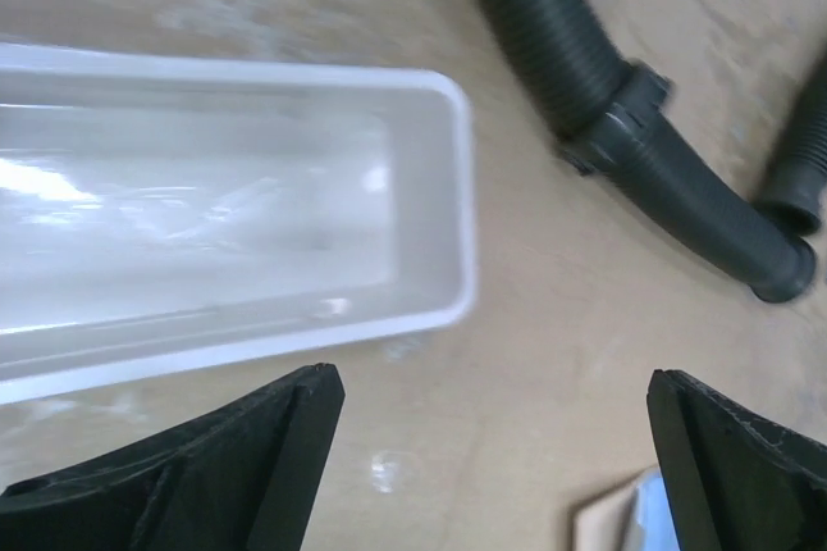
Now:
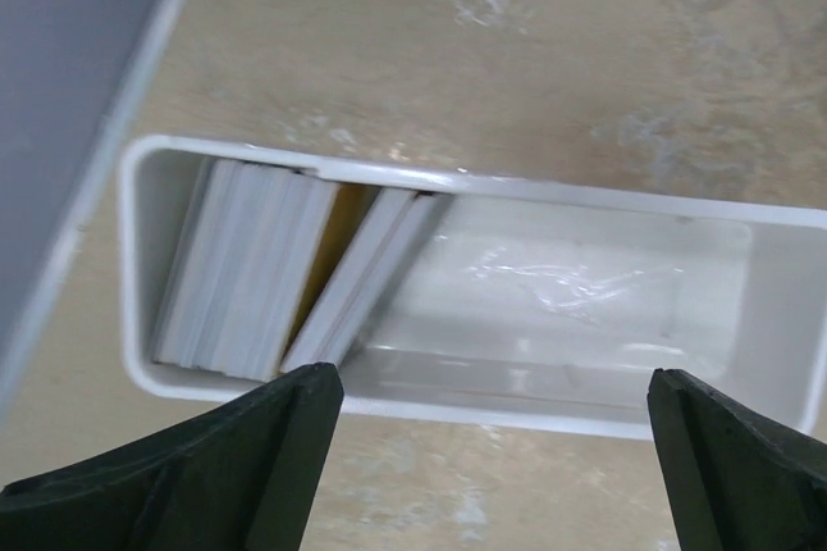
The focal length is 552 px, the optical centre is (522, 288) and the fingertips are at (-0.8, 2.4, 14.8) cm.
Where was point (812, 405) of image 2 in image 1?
[470, 282]
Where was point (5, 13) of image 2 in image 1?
out of view
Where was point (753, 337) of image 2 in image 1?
[408, 228]
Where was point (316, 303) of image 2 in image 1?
out of view
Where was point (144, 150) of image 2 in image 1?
out of view
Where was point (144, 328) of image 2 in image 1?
out of view
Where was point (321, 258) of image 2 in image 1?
out of view
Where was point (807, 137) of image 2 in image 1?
[412, 22]
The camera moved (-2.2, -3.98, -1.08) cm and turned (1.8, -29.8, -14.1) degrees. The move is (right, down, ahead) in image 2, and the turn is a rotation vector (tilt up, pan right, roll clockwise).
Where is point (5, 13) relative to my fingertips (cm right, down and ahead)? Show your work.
Same point in image 1: out of view, so can't triangulate
Depth ≈ 22.1 cm
Right of the camera ≈ -20.9 cm
Down from the camera ≈ -11.1 cm
Offset = (right, down, depth) − fingertips = (-20.9, -11.1, 22.1) − (-0.8, 2.4, 14.8) = (-20.1, -13.5, 7.3) cm
Between the fingers? no
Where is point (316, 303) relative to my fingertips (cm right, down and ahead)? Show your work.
Same point in image 1: out of view, so can't triangulate
Depth ≈ 21.4 cm
Right of the camera = (x − centre x) × depth ÷ focal length = (316 − 522) × 21.4 ÷ 552 = -8.0 cm
Down from the camera = (y − centre y) × depth ÷ focal length = (303 − 288) × 21.4 ÷ 552 = 0.6 cm
Offset = (right, down, depth) − fingertips = (-8.0, 0.6, 21.4) − (-0.8, 2.4, 14.8) = (-7.2, -1.8, 6.6) cm
Between the fingers? no
